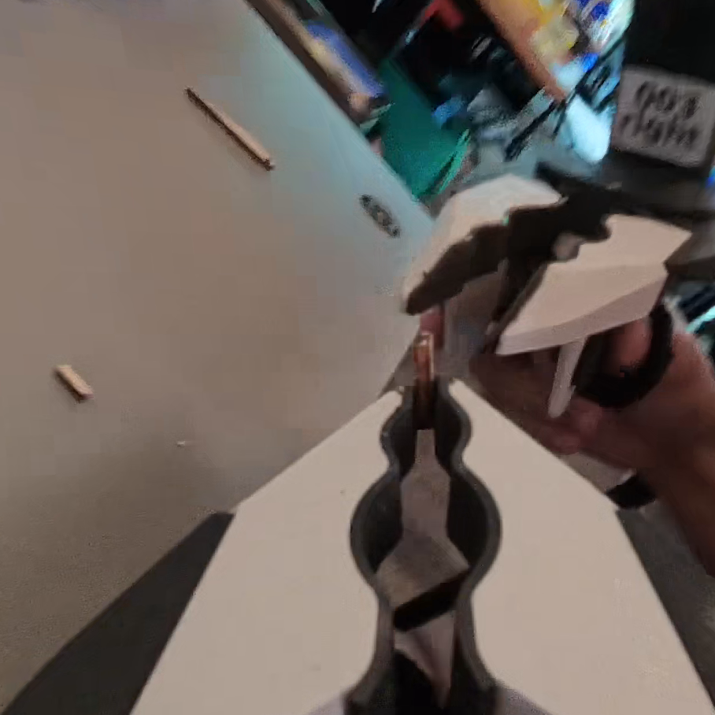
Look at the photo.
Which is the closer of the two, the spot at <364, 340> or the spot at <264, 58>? The spot at <364, 340>.
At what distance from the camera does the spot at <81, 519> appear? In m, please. ~0.177 metres.
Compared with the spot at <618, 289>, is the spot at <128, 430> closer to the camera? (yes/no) No.
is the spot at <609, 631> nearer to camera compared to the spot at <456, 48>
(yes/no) Yes.
